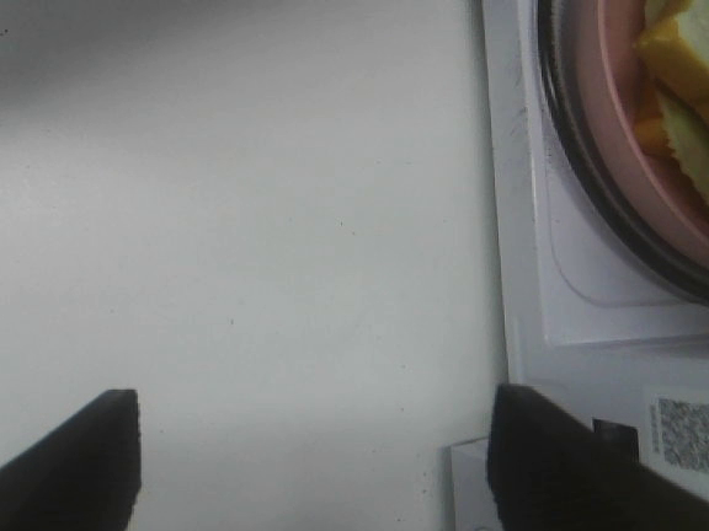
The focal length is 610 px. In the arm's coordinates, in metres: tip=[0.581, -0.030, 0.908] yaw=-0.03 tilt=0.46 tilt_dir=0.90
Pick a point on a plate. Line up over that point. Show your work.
Plate: at (623, 124)
Going straight down, the gripper lands at: (203, 340)
Offset right in the image ≈ 0.162 m
Offset up in the image ≈ 0.093 m
Image right, in the arm's axes = (cos(yaw), sin(yaw)) = (cos(-0.03), sin(-0.03)) = (1.000, -0.030)
Image up, in the arm's axes = (-sin(yaw), cos(yaw)) = (0.030, 1.000)
Move = offset right × image right + offset up × image up = 0.162 × (1.000, -0.030) + 0.093 × (0.030, 1.000) = (0.165, 0.088) m
Target = tip + move = (0.581, -0.030) + (0.165, 0.088) = (0.746, 0.058) m
Length of the move = √(0.165² + 0.088²) = 0.187 m
Lined up before moving (within 0.02 m)? 0.187 ≥ 0.02, so no
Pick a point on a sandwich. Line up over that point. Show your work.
Sandwich: at (673, 49)
Going straight down, the gripper lands at: (203, 340)
Offset right in the image ≈ 0.176 m
Offset up in the image ≈ 0.121 m
Image right, in the arm's axes = (cos(yaw), sin(yaw)) = (cos(-0.03), sin(-0.03)) = (1.000, -0.030)
Image up, in the arm's axes = (-sin(yaw), cos(yaw)) = (0.030, 1.000)
Move = offset right × image right + offset up × image up = 0.176 × (1.000, -0.030) + 0.121 × (0.030, 1.000) = (0.180, 0.116) m
Target = tip + move = (0.581, -0.030) + (0.180, 0.116) = (0.761, 0.086) m
Length of the move = √(0.180² + 0.116²) = 0.214 m
Lined up before moving (within 0.02 m)? 0.214 ≥ 0.02, so no
